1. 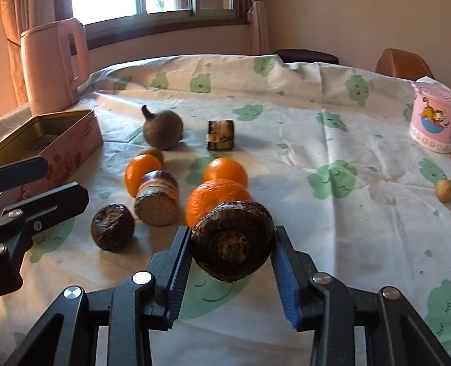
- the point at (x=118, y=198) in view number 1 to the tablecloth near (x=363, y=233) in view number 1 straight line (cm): 21
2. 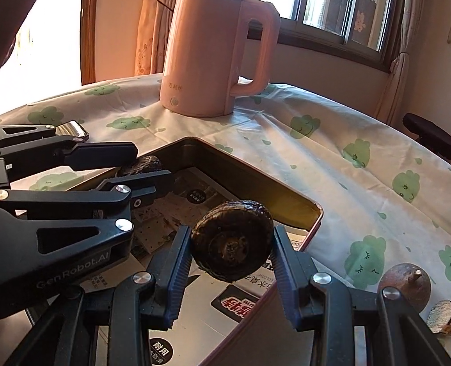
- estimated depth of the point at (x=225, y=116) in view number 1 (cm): 34
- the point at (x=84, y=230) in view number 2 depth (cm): 8
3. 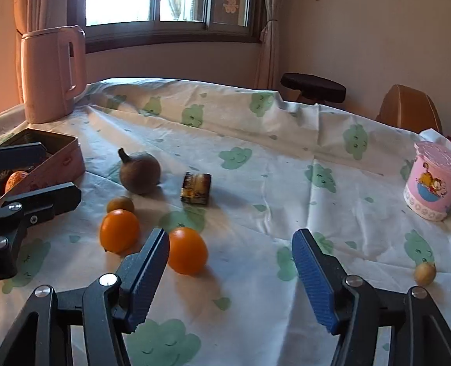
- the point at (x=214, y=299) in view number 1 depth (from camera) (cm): 13
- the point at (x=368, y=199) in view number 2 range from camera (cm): 25
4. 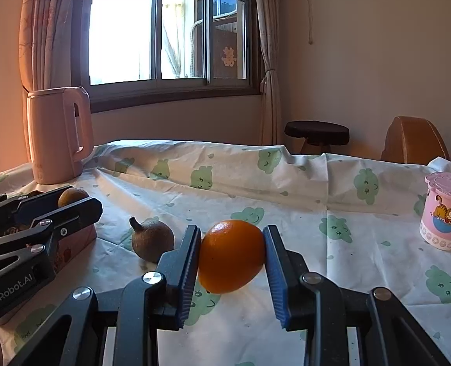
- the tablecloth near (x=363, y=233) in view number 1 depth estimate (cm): 16
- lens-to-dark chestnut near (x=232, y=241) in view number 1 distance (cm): 10
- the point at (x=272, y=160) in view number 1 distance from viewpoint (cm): 24
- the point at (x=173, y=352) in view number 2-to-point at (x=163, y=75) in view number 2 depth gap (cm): 26
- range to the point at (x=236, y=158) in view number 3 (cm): 34
